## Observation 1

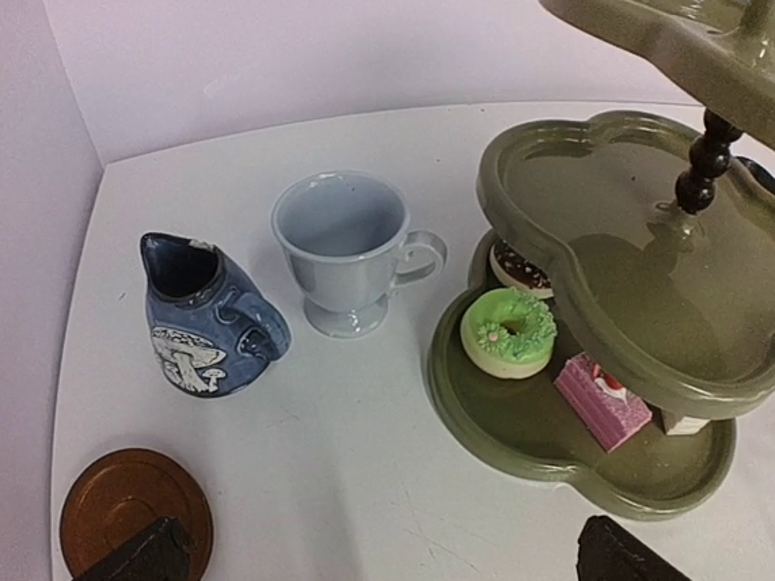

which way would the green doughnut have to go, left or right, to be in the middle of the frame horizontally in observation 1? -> left
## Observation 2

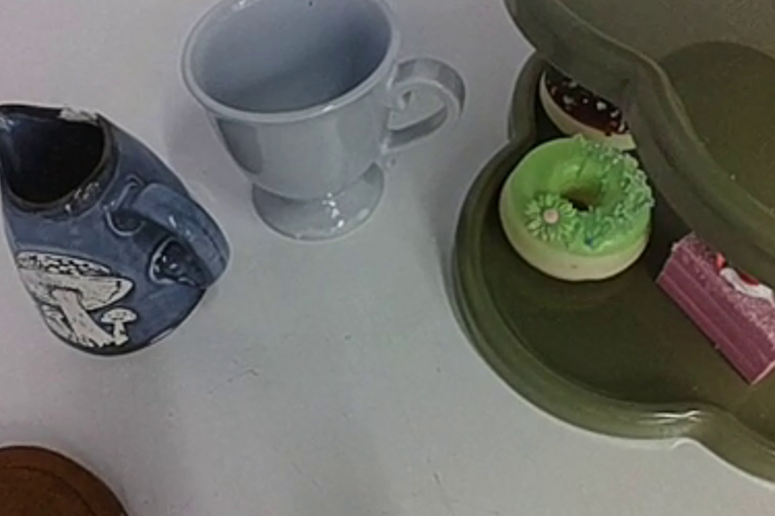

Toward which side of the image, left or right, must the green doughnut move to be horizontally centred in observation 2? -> left
